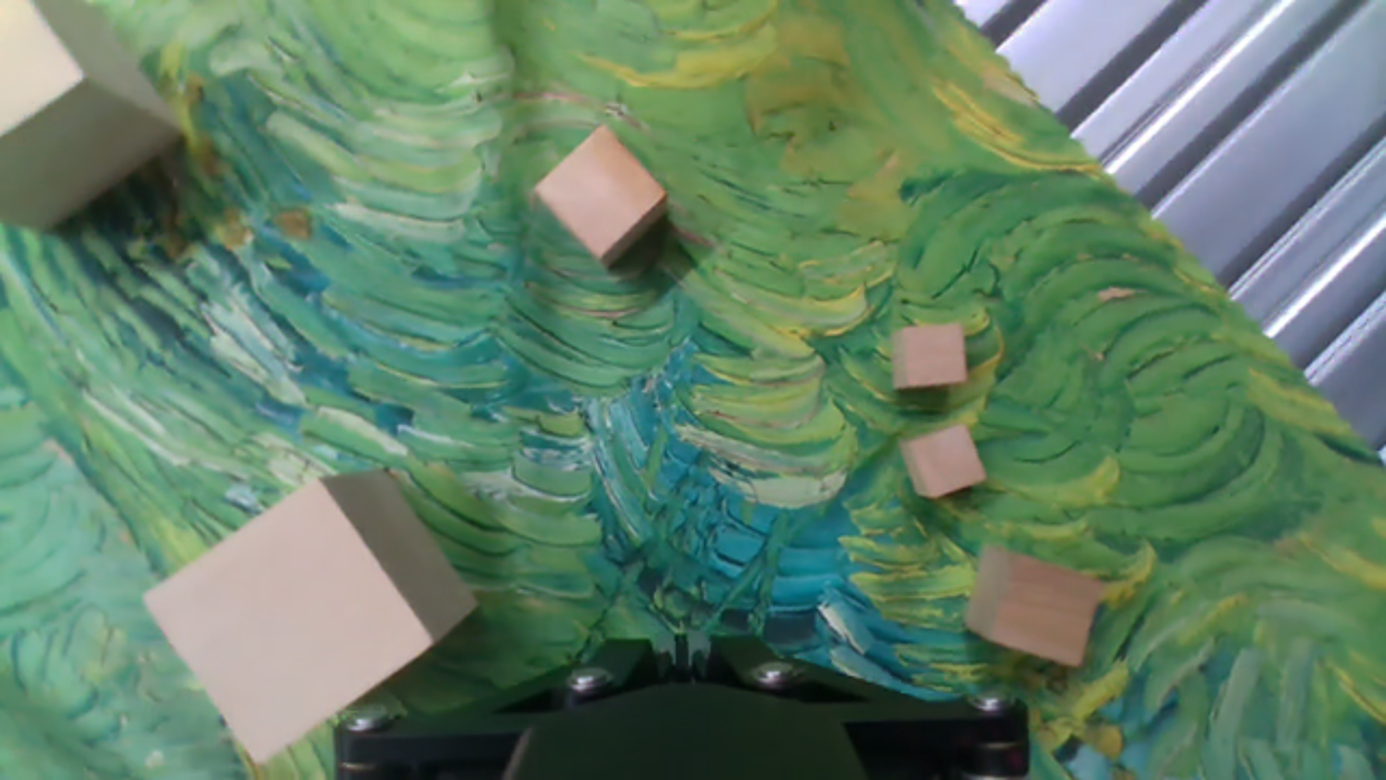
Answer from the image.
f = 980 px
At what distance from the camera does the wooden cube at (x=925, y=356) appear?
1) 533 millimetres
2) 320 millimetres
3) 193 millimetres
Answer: 2
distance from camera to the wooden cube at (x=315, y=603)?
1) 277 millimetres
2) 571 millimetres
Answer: 1
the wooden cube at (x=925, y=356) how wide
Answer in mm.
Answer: 24 millimetres
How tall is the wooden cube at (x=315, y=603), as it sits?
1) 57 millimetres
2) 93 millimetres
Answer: 1
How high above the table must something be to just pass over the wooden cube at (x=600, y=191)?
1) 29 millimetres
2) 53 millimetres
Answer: 1
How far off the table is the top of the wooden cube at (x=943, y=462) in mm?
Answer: 18 millimetres
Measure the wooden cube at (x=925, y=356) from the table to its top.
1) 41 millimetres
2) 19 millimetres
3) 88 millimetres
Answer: 2
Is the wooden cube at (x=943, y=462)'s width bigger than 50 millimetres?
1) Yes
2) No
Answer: 2
